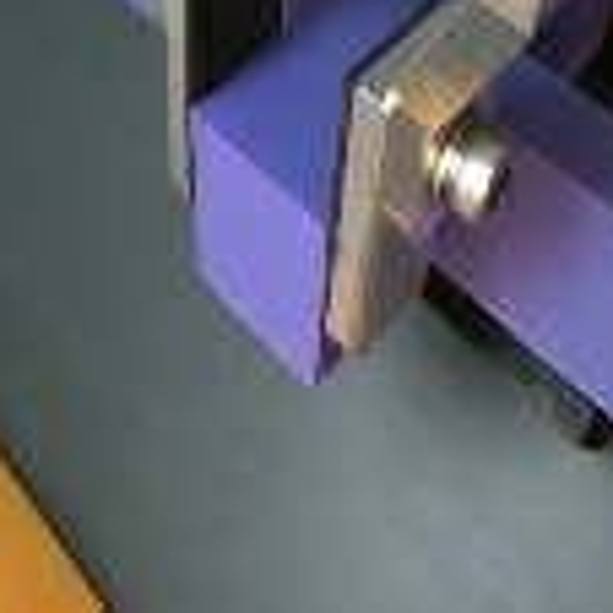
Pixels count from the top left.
1. How far is the surface at (105, 317) from where the picture was taken? Reply in plain English.
In camera coordinates, the surface at (105, 317) has a depth of 283 mm.
2. what depth is the surface at (480, 181) at
Reply in plain English.
From where the picture was taken, the surface at (480, 181) is about 122 mm away.
3. Give me the range from the camera to the surface at (539, 2). Reply in plain English.
The camera sees the surface at (539, 2) at a depth of 112 mm.
4. What's the distance to the surface at (111, 387) from the camera position? Reply in plain English.
From where the picture was taken, the surface at (111, 387) is about 279 mm away.
5. Out of the surface at (235, 301) and the surface at (78, 382), which is closer in? Reply in plain English.
Out of the surface at (235, 301) and the surface at (78, 382), closest to the camera is the surface at (235, 301).
